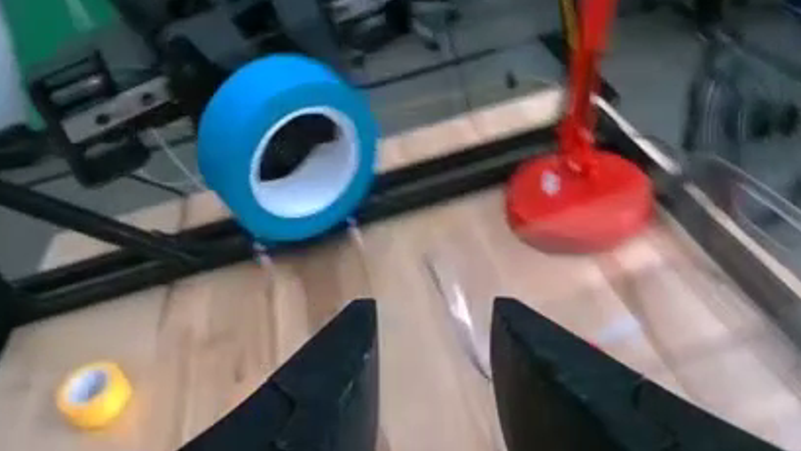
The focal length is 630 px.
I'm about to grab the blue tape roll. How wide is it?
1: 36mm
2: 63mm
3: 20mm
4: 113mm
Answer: 2
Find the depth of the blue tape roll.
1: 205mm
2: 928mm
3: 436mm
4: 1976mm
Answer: 1
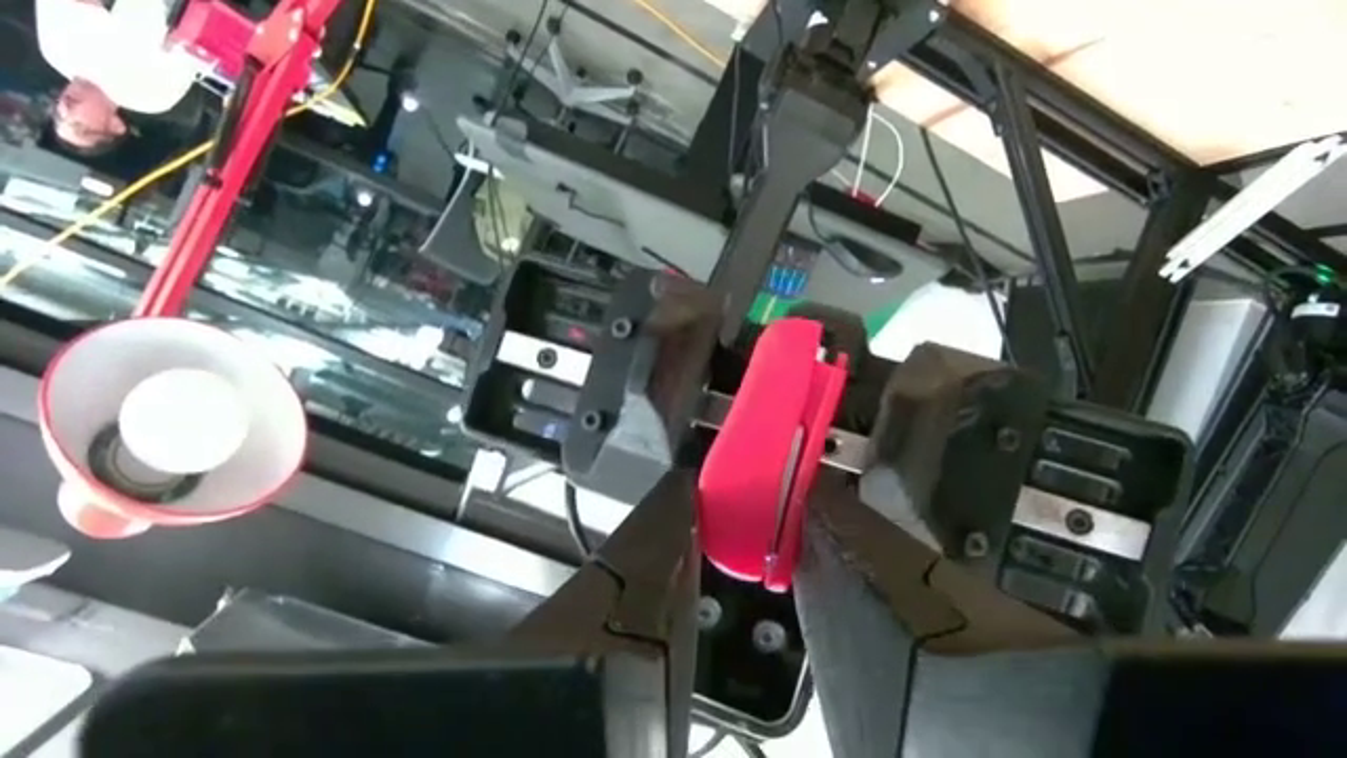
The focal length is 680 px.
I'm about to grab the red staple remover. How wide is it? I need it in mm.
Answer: 16mm
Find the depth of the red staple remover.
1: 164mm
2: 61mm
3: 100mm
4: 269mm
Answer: 3
